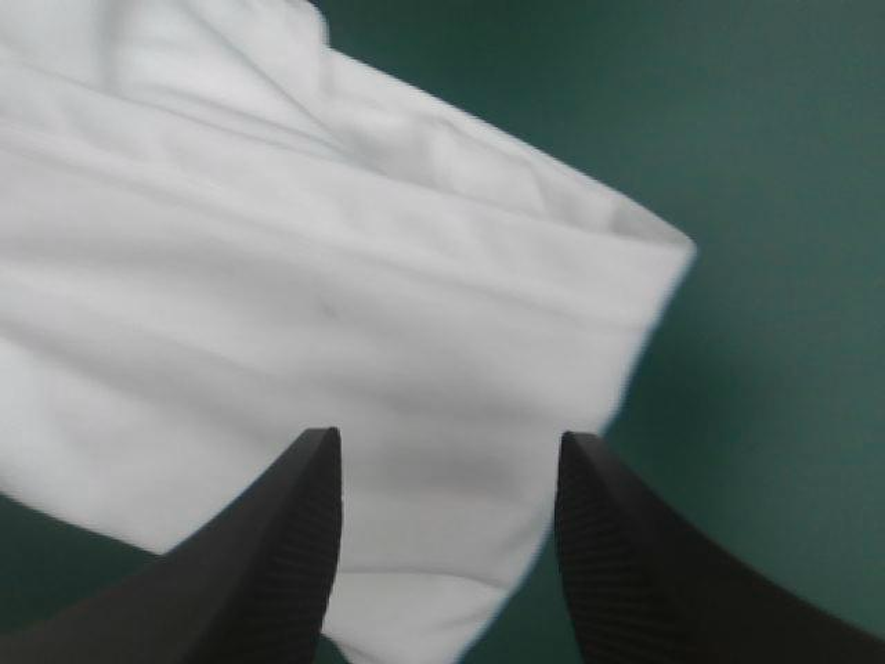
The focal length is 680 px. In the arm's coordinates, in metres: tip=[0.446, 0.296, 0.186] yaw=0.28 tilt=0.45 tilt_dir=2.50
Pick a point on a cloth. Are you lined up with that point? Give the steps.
Cloth: at (266, 242)
Where the gripper would land: (528, 403)
Gap right in the image ≈ -0.084 m
Gap up in the image ≈ 0.049 m
Image right, in the arm's axes = (cos(yaw), sin(yaw)) = (cos(0.28), sin(0.28)) = (0.961, 0.276)
Image up, in the arm's axes = (-sin(yaw), cos(yaw)) = (-0.276, 0.961)
Move = gap right × image right + gap up × image up = -0.084 × (0.961, 0.276) + 0.049 × (-0.276, 0.961) = (-0.094, 0.024) m
Goal = tip + move = (0.446, 0.296) + (-0.094, 0.024) = (0.352, 0.320) m
Length of the move = √((-0.094)² + 0.024²) = 0.097 m
Lined up (within 0.02 m)? 0.097 ≥ 0.02, so no
